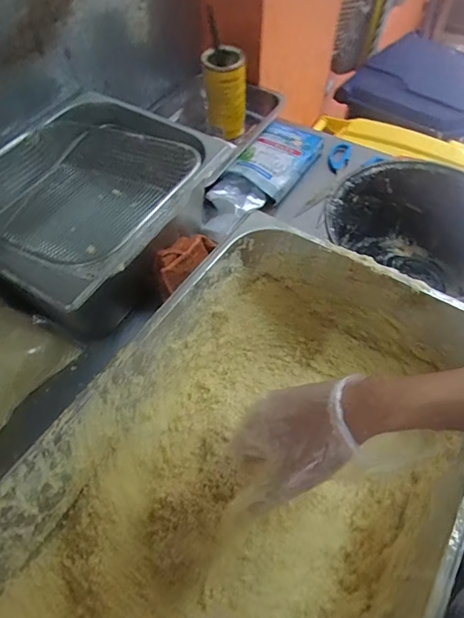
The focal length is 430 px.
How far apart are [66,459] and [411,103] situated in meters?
1.277

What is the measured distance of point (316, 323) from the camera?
1.807ft

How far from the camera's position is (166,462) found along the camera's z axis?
454mm

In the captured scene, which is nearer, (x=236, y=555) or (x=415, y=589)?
(x=415, y=589)

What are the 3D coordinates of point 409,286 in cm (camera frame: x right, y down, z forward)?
(18.7, -2.3, 44.9)

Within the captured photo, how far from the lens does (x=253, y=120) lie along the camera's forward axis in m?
0.840

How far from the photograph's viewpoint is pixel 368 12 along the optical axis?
1.241 m

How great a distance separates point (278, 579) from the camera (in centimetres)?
38.1

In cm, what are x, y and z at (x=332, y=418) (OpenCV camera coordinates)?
(7.2, 7.9, 30.6)

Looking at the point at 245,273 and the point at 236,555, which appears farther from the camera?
the point at 245,273

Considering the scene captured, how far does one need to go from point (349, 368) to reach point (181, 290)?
9.45 inches

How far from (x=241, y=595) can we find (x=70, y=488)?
18.7cm

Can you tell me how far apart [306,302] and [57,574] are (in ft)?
1.307

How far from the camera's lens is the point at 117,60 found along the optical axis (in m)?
0.680

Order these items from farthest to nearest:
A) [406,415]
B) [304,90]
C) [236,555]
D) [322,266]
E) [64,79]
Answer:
[304,90] > [64,79] > [322,266] > [236,555] > [406,415]

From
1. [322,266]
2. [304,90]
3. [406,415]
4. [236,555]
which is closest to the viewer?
[406,415]

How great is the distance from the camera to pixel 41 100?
591 mm

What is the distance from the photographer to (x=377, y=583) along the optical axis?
386 millimetres

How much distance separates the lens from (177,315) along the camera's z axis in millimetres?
449

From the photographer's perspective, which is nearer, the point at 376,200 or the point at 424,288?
the point at 424,288

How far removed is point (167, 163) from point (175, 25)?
48.9 cm

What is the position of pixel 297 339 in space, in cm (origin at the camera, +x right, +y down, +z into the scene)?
(8.4, 3.9, 54.5)

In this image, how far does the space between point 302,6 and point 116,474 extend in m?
1.161
